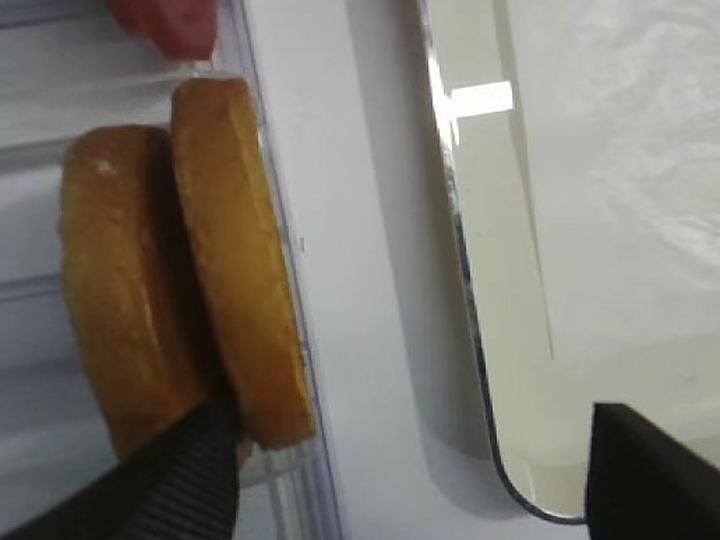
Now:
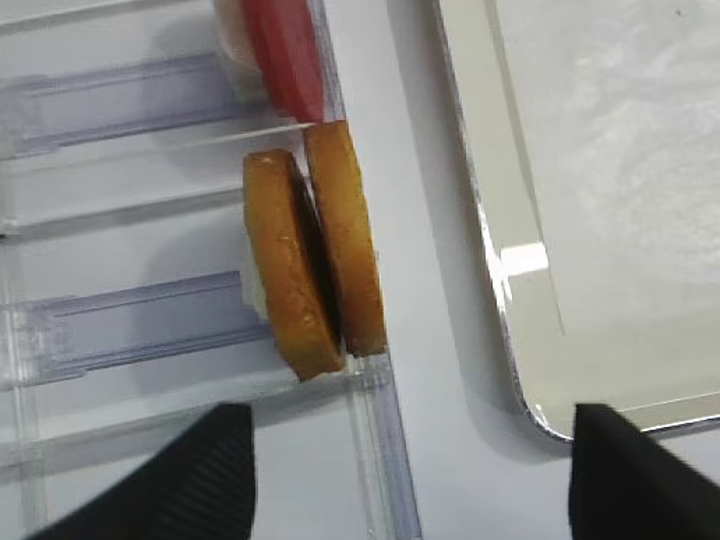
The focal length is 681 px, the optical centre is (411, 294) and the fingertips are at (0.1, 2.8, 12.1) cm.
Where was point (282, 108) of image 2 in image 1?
[140, 34]
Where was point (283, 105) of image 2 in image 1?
[142, 33]
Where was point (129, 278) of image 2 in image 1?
out of view
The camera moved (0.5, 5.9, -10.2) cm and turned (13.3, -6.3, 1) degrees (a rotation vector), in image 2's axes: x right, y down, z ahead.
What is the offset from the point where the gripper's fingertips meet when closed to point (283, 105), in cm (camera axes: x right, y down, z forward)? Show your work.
Same point in image 1: (142, 33)
Lens distortion: small
Corrected for the turn = (142, 33) rotated by (-13.3, 6.3, -1) degrees = (235, 212)
Parallax in y = 212 - 105 = 107 px
Pixels from centre = 212 - 294 = -82 px
Depth = (focal length * move down - pixels from centre * move ahead) / parallax = (681 * 5.9 - (-82) * (-10.2)) / 107 = (4017.9 - 836.4) / 107 = 3181.5 / 107 = 29.7 cm
Right of the camera = (x - centre x) * depth / focal length = (283 - 411) * 29.7 / 681 = -5.6 cm
Down from the camera = (y - centre y) * depth / focal length = (105 - 294) * 29.7 / 681 = -8.2 cm
Offset = (right, down, depth) - fingertips = (-5.6, -8.2, 29.7) - (0.1, 2.8, 12.1) = (-5.7, -11.0, 17.6) cm
Is that point where the fingertips would close? no
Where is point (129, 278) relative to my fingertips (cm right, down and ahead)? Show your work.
Same point in image 1: out of view, so can't triangulate
Depth ≈ 33.4 cm
Right of the camera = (x - centre x) * depth / focal length = (129 - 411) * 33.4 / 681 = -13.8 cm
Down from the camera = (y - centre y) * depth / focal length = (278 - 294) * 33.4 / 681 = -0.8 cm
Offset = (right, down, depth) - fingertips = (-13.8, -0.8, 33.4) - (0.1, 2.8, 12.1) = (-13.9, -3.6, 21.3) cm
Is that point where the fingertips would close? no
